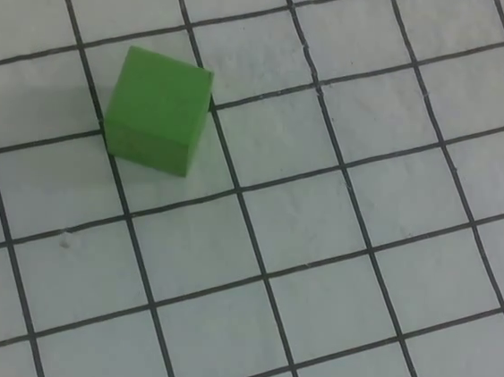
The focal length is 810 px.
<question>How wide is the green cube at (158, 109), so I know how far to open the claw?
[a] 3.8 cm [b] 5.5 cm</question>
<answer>[a] 3.8 cm</answer>
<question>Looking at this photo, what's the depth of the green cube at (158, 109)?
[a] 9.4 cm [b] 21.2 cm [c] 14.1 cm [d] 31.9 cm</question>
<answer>[d] 31.9 cm</answer>
